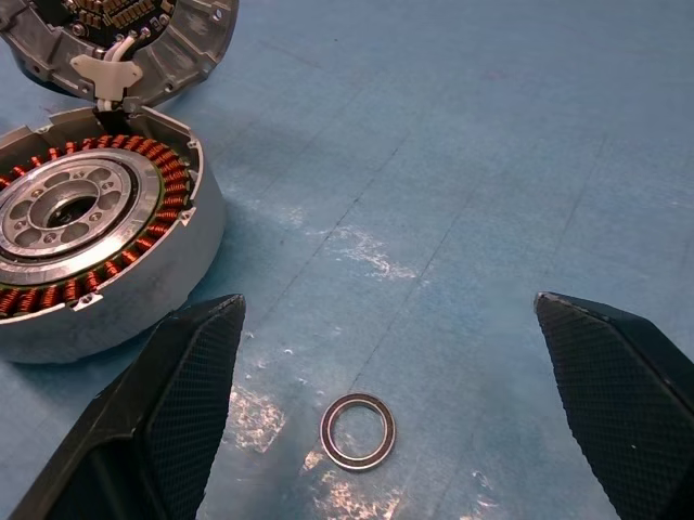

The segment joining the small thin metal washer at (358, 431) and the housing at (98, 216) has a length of 109 millimetres.
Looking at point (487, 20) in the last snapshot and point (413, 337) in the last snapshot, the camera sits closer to point (413, 337) in the last snapshot.
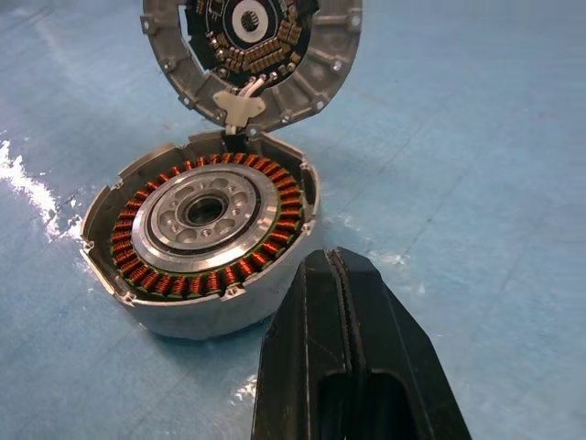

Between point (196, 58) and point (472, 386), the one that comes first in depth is point (472, 386).
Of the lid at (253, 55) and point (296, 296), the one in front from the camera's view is point (296, 296).
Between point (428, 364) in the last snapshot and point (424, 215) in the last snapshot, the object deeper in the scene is point (424, 215) in the last snapshot.
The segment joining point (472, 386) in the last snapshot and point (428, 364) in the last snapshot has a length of 78 millimetres.
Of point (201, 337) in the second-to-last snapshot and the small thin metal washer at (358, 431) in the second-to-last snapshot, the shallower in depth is point (201, 337) in the second-to-last snapshot.
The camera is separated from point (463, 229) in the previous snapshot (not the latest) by 163 millimetres.
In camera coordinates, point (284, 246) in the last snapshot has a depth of 139 millimetres.
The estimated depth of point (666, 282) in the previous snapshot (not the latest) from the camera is 145 millimetres.
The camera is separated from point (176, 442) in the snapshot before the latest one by 65 millimetres.
